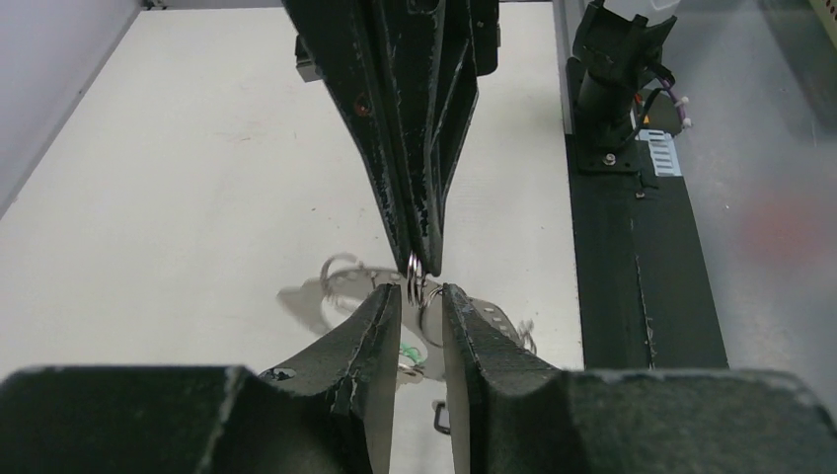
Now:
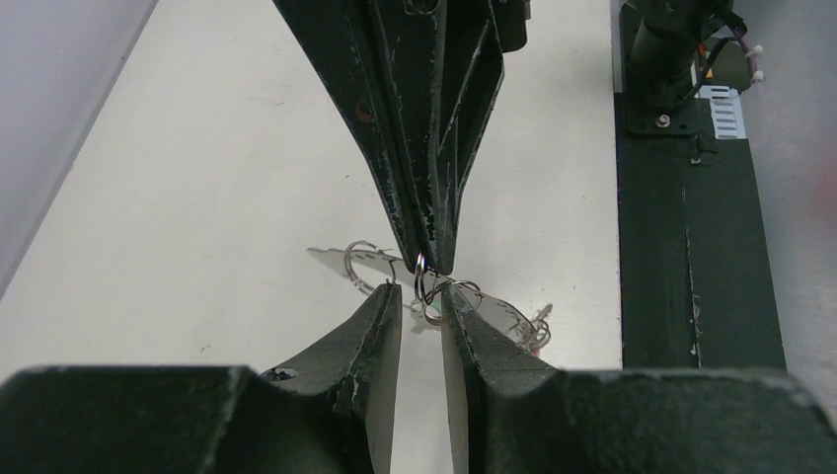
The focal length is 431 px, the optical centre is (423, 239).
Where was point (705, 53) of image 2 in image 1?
[641, 102]
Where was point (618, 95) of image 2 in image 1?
[568, 136]
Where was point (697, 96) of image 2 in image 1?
[637, 138]
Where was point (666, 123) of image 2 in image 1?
[612, 162]
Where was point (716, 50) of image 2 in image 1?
[650, 99]
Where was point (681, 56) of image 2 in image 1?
[622, 103]
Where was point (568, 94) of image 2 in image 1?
[523, 135]
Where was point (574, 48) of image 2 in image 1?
[528, 95]
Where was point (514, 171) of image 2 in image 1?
[477, 204]
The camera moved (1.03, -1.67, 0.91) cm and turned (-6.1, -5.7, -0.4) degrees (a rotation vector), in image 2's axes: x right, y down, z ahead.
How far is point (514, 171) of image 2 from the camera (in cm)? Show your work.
Same point in image 1: (477, 204)
Lens distortion: small
Corrected for the turn = (477, 204) rotated by (6.1, 5.7, 0.4) degrees = (523, 157)
Disparity in y = 157 - 171 = -14 px
Pixels from centre = 157 - 239 = -82 px
Depth = (focal length * move down - pixels from centre * move ahead) / disparity = (431 * (-1.67) - (-82) * 0.91) / (-14) = (-719.77 - (-74.62)) / (-14) = -645.15 / (-14) = 46.1 cm
